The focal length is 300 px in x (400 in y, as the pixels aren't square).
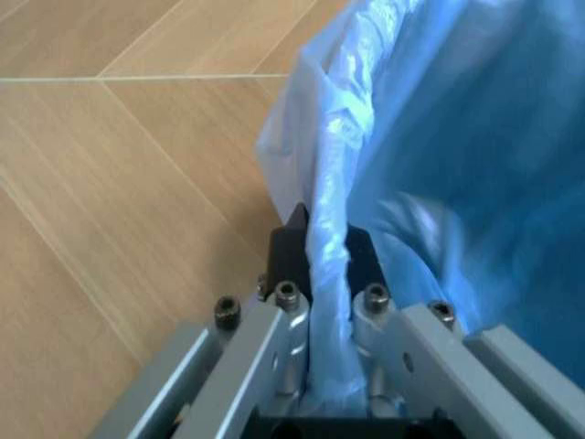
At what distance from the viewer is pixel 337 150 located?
11.4cm

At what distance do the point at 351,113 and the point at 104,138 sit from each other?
32.0cm

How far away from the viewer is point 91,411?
25.8cm

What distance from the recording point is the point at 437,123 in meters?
0.185

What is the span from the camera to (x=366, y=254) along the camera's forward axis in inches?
4.46

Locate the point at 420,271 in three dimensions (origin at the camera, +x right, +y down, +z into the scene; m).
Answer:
(0.100, 0.030, 0.225)

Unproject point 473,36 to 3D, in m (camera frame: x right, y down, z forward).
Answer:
(0.098, -0.073, 0.155)

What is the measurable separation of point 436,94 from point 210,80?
0.279m

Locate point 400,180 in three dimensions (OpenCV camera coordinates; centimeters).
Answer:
(8.0, -2.1, 21.3)

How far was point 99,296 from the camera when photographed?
285mm

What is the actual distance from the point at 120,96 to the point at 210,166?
130mm

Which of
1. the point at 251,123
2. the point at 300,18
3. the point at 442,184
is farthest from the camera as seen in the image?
the point at 300,18

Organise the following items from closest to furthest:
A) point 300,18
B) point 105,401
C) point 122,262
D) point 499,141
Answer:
point 499,141 → point 105,401 → point 122,262 → point 300,18

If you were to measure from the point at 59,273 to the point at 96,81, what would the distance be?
0.176 m

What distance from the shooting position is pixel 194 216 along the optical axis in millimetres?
318

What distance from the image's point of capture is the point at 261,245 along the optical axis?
31.8 cm

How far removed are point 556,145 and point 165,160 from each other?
337 millimetres

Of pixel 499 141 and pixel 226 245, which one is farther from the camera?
pixel 226 245

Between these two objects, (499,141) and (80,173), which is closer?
(499,141)

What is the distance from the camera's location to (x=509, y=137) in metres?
0.175

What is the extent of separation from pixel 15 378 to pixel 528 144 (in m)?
0.422

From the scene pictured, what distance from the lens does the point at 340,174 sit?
0.111 meters
